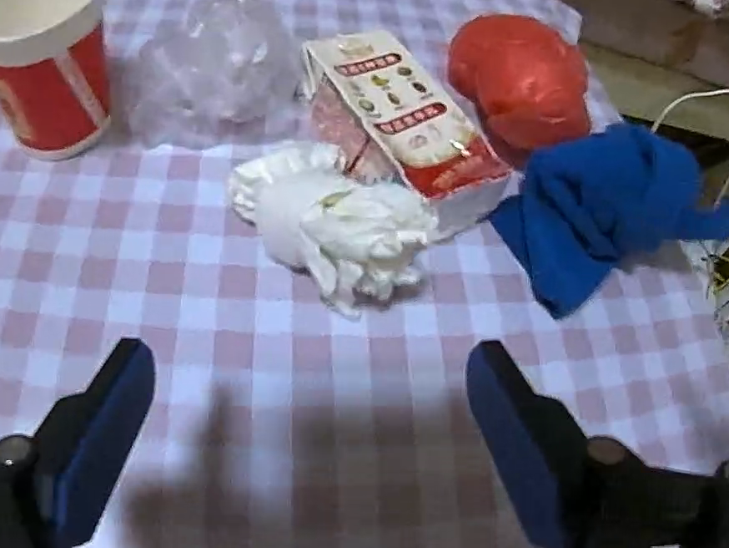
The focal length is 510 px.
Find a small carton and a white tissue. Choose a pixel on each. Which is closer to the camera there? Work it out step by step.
Small carton: at (396, 124), depth ~ 22.2 cm
White tissue: at (359, 237), depth ~ 17.2 cm
Depths: 17.2 < 22.2
Closer: white tissue
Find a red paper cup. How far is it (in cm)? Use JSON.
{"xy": [30, 79], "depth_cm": 18.1}
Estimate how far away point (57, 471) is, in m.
0.061
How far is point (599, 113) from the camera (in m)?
0.295
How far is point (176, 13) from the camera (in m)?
0.309
